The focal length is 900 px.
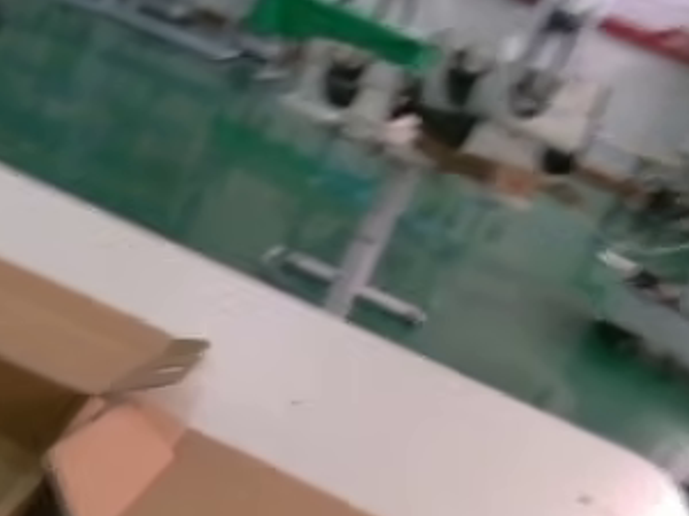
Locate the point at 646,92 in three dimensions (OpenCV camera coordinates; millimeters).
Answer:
(1590, -866, 5223)

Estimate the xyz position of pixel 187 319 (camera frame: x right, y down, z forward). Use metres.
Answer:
(-0.133, 0.052, 0.754)

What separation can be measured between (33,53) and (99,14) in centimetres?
83.9

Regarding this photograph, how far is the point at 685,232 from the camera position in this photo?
335.9cm

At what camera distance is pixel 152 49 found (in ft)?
15.95

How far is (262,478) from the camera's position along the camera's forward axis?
1.866 feet

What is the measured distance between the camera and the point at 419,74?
6.169 feet

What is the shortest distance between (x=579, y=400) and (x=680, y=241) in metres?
0.92

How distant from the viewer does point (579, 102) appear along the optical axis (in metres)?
1.85

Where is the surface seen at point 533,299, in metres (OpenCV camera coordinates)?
(0.706, 0.165, 3.558)

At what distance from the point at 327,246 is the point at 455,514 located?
2.76m

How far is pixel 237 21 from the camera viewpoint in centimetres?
505.9

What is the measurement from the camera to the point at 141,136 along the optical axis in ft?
12.85

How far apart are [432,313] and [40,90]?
81.94 inches

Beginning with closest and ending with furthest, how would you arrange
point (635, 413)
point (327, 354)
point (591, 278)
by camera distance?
point (327, 354), point (635, 413), point (591, 278)

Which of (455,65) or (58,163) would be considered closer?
(455,65)

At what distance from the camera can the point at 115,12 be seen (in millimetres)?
5040

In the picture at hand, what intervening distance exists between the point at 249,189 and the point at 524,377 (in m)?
1.55

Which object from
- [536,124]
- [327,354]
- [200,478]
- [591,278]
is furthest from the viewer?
[591,278]

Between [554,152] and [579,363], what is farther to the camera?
[579,363]

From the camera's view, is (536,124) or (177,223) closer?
(536,124)

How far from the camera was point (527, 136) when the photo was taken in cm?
179.4

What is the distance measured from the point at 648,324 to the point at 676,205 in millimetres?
487
